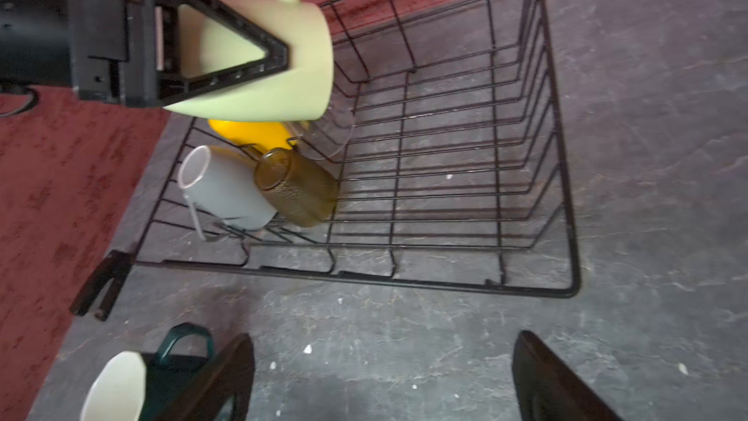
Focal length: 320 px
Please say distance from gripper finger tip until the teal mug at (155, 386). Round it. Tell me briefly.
Roughly 31 cm.
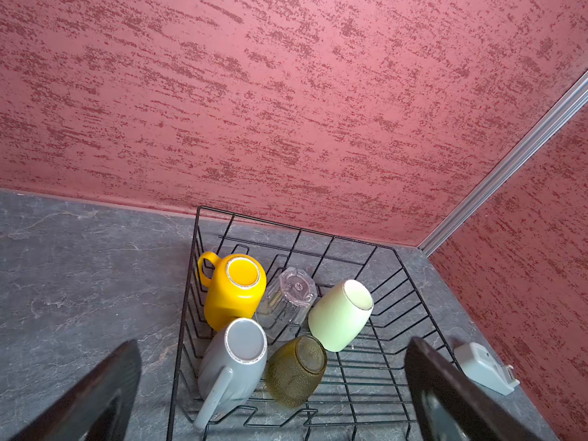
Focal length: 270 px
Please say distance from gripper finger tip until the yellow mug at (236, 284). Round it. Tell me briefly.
Roughly 29 cm.
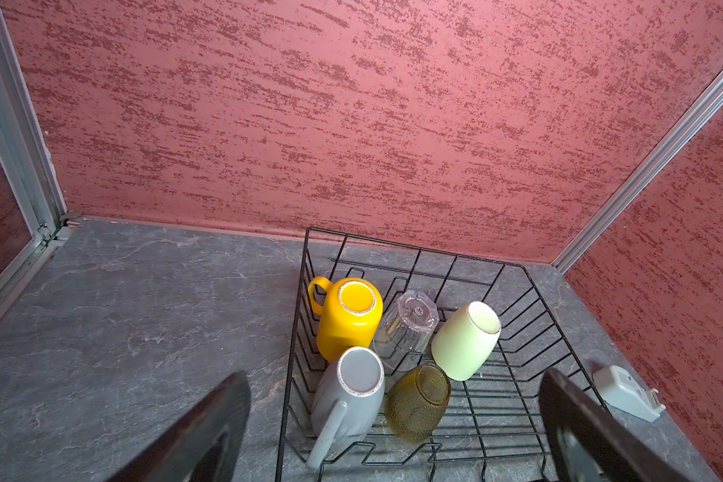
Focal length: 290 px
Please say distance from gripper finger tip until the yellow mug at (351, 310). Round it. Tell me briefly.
Roughly 29 cm.
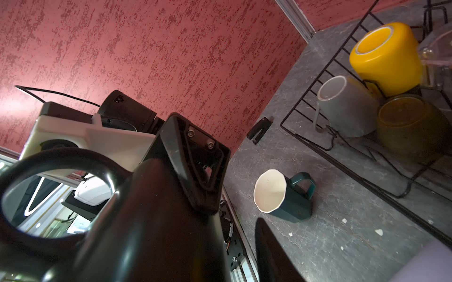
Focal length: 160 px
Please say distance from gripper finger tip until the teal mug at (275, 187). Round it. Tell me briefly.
Roughly 30 cm.
